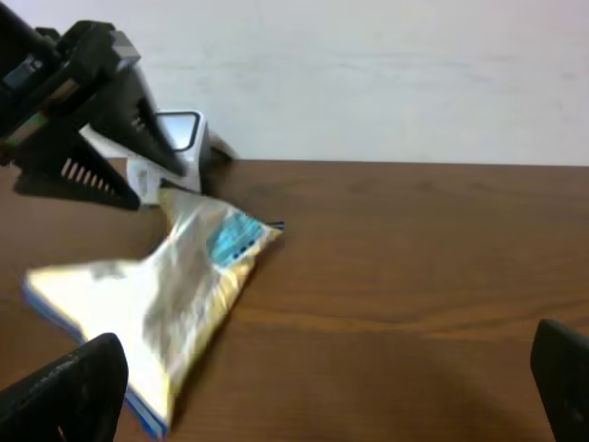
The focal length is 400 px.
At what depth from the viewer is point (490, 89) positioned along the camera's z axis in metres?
0.52

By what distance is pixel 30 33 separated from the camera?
22.4 cm

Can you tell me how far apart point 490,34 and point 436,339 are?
40.4 cm

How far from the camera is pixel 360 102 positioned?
55.8 cm

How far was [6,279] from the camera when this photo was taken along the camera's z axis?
0.40 metres

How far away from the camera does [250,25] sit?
527mm

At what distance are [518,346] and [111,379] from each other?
0.974 ft

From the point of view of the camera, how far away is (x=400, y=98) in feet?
1.80

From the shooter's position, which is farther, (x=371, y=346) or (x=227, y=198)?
(x=227, y=198)

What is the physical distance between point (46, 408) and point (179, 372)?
0.24m

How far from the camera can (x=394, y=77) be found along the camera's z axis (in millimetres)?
534

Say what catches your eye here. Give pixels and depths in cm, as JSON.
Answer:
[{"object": "scanner", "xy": [177, 129], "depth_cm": 52.5}, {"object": "bag", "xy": [177, 306], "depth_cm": 32.5}]

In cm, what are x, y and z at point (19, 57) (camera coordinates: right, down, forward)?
(-14.4, -8.6, 21.6)

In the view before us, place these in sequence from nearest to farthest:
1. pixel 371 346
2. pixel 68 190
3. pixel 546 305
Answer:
pixel 68 190 → pixel 371 346 → pixel 546 305

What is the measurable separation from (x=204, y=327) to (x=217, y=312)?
0.060 feet

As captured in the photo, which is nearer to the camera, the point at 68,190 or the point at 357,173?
the point at 68,190

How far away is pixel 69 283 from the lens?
1.057 feet

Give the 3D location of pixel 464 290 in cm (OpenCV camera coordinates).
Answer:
(15.2, 6.2, 34.6)
